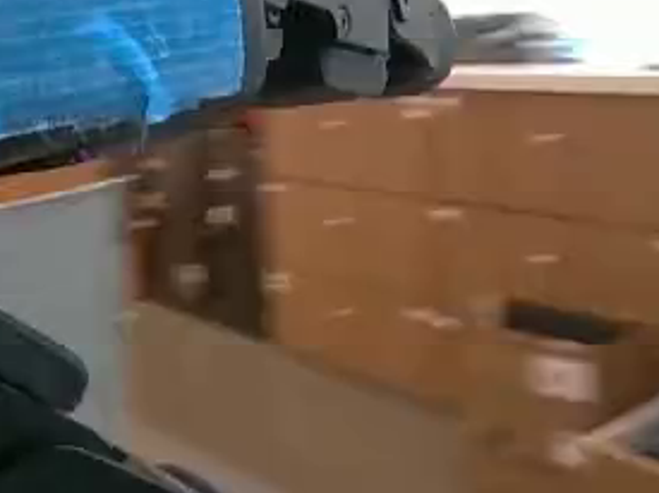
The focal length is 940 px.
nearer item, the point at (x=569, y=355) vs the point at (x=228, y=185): The point at (x=569, y=355)
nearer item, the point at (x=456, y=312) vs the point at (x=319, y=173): The point at (x=456, y=312)
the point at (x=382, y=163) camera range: 246cm
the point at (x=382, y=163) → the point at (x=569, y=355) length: 81cm
